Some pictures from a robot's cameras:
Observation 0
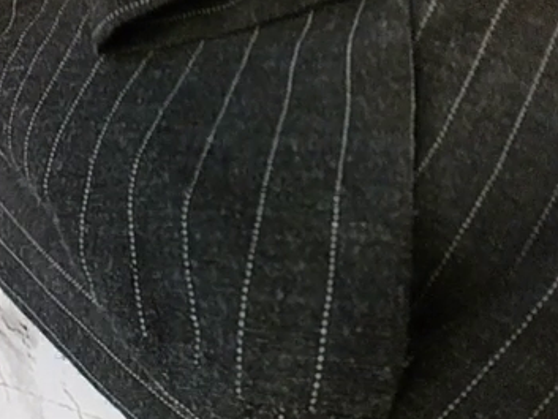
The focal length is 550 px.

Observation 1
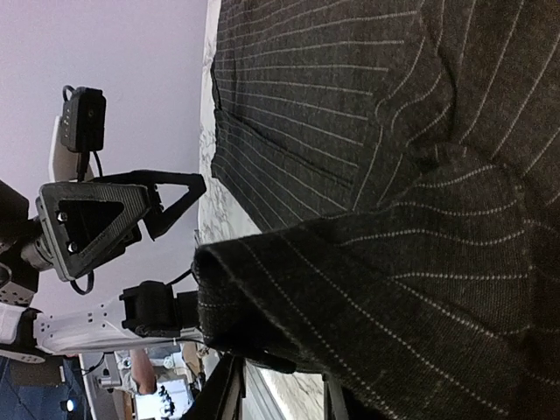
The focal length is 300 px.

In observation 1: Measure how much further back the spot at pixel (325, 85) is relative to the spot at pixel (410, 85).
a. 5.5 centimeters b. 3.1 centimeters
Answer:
a
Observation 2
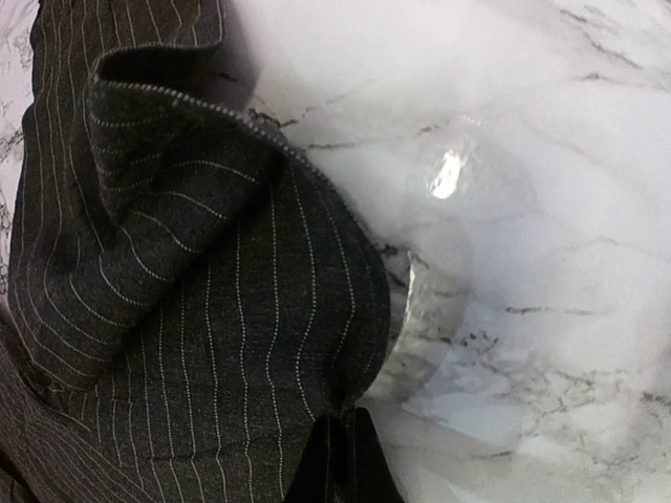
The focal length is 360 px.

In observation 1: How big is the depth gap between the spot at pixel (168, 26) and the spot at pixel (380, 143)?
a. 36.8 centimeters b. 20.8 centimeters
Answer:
a
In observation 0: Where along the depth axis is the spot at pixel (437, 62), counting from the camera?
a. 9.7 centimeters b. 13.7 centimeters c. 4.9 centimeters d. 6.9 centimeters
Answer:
a
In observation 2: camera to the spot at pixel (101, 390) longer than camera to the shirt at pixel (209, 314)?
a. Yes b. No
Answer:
a
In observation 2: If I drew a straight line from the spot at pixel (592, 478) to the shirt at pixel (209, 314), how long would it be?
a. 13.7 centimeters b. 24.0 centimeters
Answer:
a
